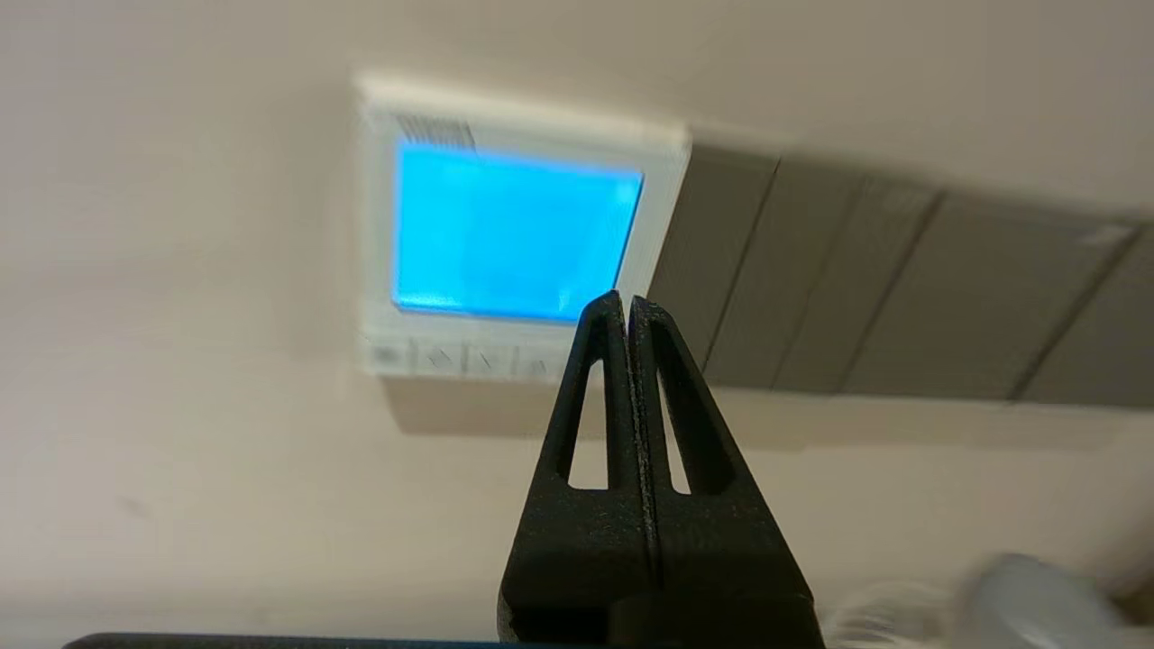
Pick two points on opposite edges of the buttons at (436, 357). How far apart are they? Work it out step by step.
True size ≈ 1.4 cm
Edges: (416, 357), (462, 359)
Size in pixels = √((462 - 416)² + (359 - 357)²) = 46 px
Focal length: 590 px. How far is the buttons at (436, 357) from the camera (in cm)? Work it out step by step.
Distance = focal length · true size / size in pixels = 590 · 1.4 / 46 = 18.0 cm
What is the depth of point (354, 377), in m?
0.21
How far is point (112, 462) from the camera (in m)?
0.21
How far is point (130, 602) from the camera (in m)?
0.26
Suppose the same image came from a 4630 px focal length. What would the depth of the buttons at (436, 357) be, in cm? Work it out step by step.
Distance = focal length · true size / size in pixels = 4630 · 1.4 / 46 = 140.9 cm
